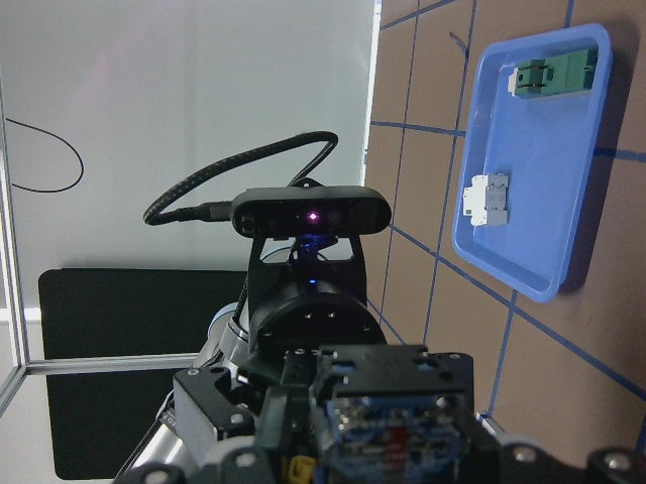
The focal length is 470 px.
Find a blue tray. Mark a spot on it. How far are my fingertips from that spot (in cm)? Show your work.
Where the fingertips would meet: at (359, 410), depth ≈ 16.0 cm
Blue tray: at (537, 141), depth ≈ 64.3 cm
Forward = object depth - fingertip depth = 64.3 - 16.0 = 48.3 cm
Right of the fingertips ≈ 27.9 cm
Down from the fingertips ≈ -19.6 cm
Total distance = √(forward² + right² + down²) = √(48.3² + 27.9² + (-19.6)²) = 59.1 cm
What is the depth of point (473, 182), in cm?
73.4
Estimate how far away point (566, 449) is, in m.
0.59
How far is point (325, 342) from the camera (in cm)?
23.0
